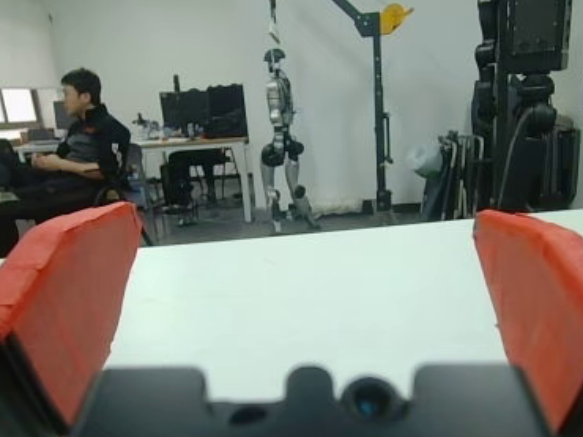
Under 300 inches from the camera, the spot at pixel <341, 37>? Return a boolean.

True

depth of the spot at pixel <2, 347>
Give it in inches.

3.1 inches.

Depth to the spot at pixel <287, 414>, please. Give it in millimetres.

54 millimetres.

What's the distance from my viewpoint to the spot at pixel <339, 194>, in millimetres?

3442 millimetres.

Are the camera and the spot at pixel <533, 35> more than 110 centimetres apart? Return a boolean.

True

